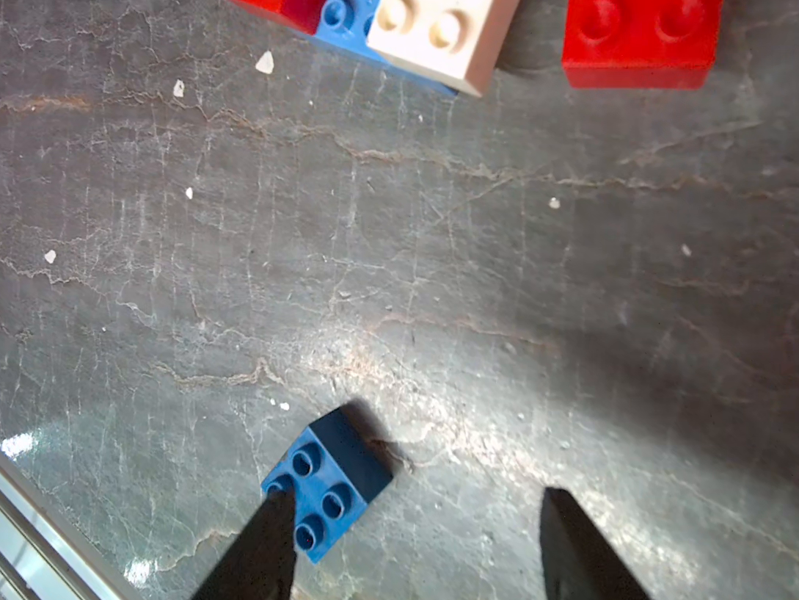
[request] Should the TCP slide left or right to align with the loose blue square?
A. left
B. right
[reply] A
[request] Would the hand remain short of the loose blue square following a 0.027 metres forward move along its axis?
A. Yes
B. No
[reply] A
